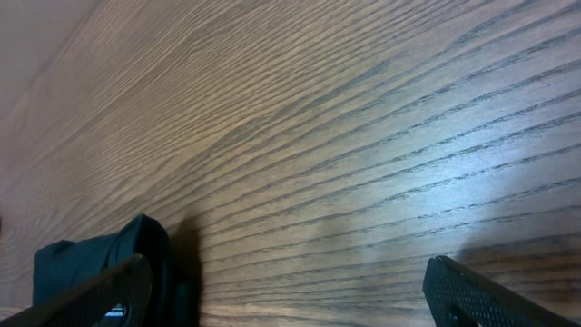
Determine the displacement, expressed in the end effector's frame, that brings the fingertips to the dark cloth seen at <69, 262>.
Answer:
It's 173 mm to the left, 96 mm down and 104 mm forward.
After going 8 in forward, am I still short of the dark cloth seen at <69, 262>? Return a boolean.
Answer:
false
